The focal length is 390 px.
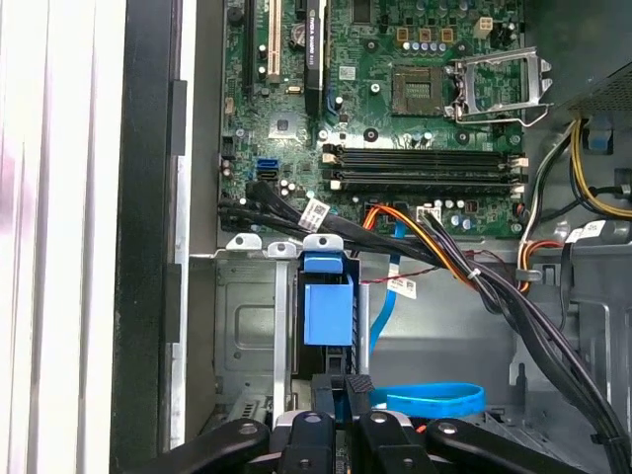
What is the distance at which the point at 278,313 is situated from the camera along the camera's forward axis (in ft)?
0.56

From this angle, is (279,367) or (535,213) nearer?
(279,367)

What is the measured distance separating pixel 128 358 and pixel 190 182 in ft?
0.24

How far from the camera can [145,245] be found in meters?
0.15

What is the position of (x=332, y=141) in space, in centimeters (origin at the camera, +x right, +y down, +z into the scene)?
(1.4, -8.1, 31.5)

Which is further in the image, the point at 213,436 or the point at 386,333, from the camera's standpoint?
the point at 386,333

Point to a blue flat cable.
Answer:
[434,398]

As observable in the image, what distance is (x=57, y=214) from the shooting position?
327 millimetres

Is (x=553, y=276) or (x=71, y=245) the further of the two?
(x=71, y=245)

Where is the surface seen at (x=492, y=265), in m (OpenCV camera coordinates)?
(0.146, 0.018, 0.320)

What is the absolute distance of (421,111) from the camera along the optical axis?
316 millimetres

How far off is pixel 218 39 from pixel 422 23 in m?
0.17

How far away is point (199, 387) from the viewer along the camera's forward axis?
257 millimetres

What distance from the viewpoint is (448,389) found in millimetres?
207

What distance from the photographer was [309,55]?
9.78 inches

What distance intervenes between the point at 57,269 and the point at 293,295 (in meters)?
0.25

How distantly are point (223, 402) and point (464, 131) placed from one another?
0.29 meters

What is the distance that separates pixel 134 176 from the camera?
153 millimetres
